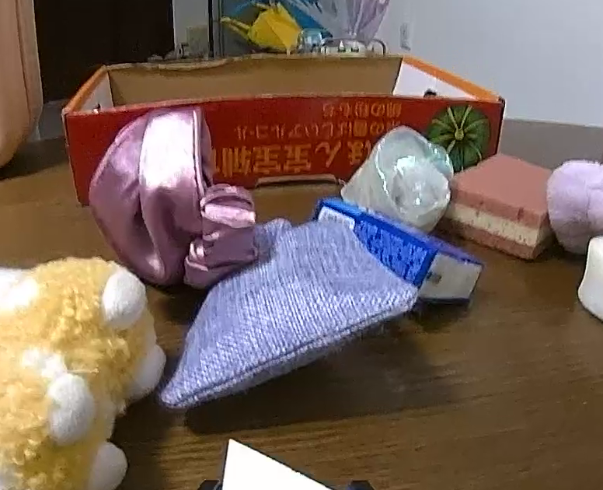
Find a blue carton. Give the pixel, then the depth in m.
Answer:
(408, 247), 0.258 m

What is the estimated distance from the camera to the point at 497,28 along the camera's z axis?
1321 mm

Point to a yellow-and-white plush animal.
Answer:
(33, 384)

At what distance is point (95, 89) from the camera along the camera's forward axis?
1.612 ft

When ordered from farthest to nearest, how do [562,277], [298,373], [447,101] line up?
[447,101] → [562,277] → [298,373]

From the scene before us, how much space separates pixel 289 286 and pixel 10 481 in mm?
115

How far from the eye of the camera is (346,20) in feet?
8.129

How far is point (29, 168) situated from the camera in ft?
1.612

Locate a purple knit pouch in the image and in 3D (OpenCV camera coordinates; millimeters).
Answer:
(291,315), at (-4, 24, 197)

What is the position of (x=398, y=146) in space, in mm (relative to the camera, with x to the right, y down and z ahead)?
(56, -58, 333)

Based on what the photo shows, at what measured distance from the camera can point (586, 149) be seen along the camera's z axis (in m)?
0.596

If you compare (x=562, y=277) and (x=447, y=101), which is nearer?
(x=562, y=277)

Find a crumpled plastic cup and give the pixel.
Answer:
(399, 178)

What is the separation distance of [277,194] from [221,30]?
8.903 feet

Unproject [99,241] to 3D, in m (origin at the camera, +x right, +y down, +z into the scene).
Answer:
(-0.126, -0.005, 0.350)

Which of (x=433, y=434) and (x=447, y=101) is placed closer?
(x=433, y=434)

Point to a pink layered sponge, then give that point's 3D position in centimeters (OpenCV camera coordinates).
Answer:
[500, 205], at (11.9, -2.6, 33.5)

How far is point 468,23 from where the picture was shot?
4.791 ft

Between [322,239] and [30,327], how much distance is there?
0.120m

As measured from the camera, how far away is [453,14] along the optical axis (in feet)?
5.035

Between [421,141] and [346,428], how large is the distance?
19.3cm

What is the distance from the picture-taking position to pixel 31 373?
6.06 inches
